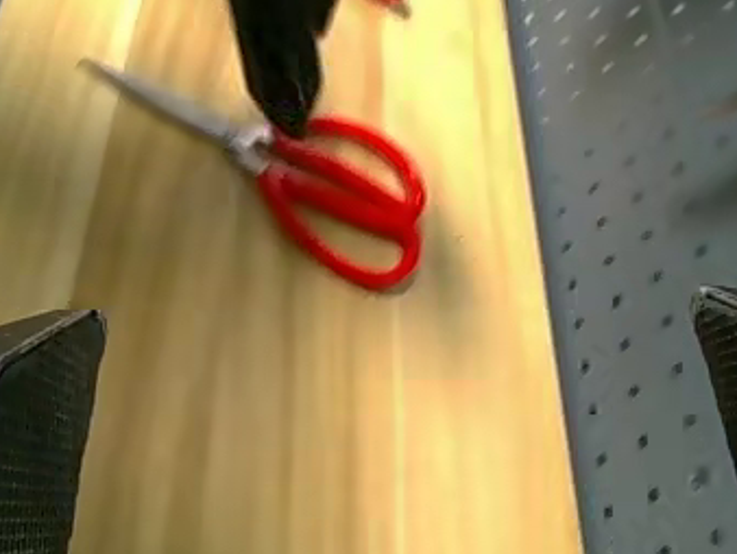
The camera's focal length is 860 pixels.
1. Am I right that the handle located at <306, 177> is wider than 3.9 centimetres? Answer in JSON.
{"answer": true}
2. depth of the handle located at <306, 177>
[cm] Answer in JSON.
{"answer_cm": 39.3}
